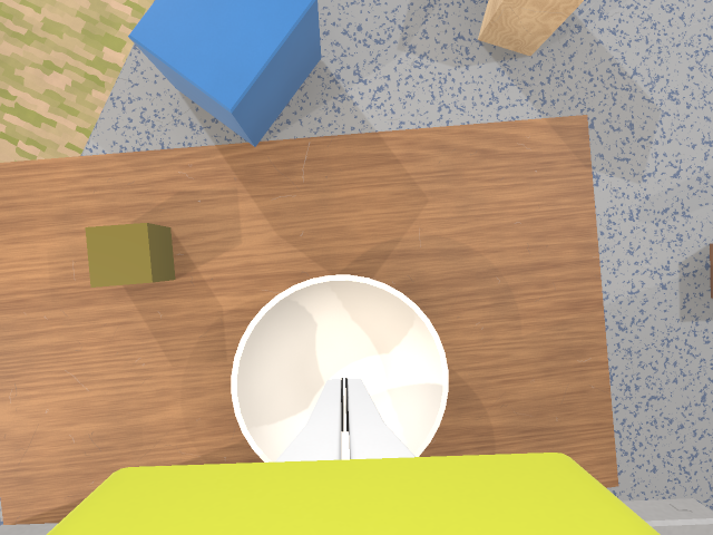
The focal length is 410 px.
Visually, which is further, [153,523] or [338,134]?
[338,134]

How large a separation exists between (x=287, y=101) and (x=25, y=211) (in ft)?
0.540

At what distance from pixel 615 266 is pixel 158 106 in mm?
294

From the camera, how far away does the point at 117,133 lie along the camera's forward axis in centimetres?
24.2

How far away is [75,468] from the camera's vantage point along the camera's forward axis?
0.243 m

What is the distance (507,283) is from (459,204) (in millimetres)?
57

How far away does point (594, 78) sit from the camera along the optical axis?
0.256 m

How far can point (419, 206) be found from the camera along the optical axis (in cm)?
25.2

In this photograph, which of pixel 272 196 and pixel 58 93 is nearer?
pixel 272 196

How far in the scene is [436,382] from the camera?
0.227 meters

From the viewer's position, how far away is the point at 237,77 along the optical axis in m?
0.187

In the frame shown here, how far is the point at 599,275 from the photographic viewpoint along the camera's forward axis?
258mm

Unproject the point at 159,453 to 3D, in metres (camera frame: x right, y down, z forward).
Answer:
(-0.117, 0.110, 0.246)

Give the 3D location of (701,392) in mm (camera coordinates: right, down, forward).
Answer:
(219, 80, 263)

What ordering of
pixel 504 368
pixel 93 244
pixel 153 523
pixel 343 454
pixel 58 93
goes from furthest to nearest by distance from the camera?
pixel 58 93 > pixel 504 368 > pixel 343 454 > pixel 93 244 > pixel 153 523

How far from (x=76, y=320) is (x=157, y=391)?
0.206 feet

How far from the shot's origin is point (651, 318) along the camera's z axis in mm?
261
